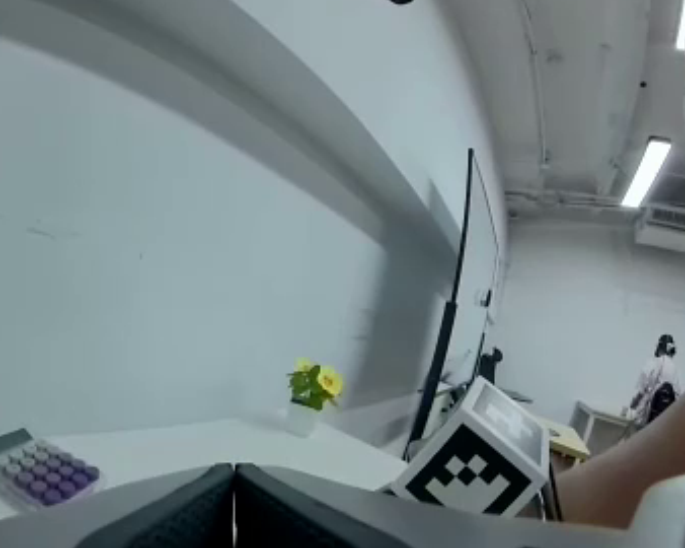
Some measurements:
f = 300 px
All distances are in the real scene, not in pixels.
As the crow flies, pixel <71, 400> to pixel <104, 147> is 0.441 m.
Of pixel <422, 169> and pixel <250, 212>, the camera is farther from pixel <422, 169>.
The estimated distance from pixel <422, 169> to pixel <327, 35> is 0.619 m.
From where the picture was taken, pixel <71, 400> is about 0.342 m away.
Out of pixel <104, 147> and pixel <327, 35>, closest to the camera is pixel <104, 147>.
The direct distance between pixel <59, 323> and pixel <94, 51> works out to 0.466 m.
